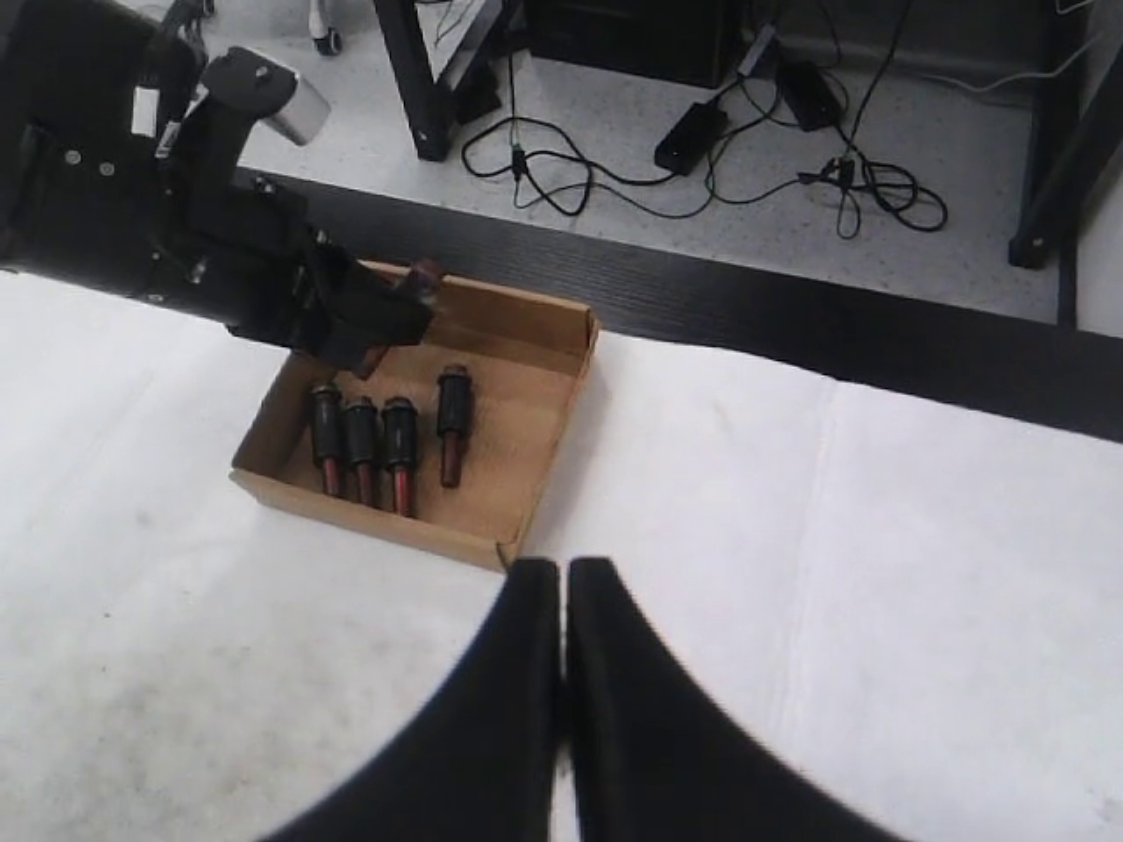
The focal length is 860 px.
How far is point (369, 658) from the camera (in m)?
0.432
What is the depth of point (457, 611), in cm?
44.1
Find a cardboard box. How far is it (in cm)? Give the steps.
Pixel: (523, 342)
Edges: (283, 366), (559, 443)
Size in the image = sqrt((559 - 283)^2 + (443 - 366)^2) = 287 px
Actual size ≈ 16.3 cm
Distance from the camera = focal length * actual size / size in the image = 860 * 16.3 / 287 = 48.8 cm
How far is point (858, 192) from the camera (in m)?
1.543
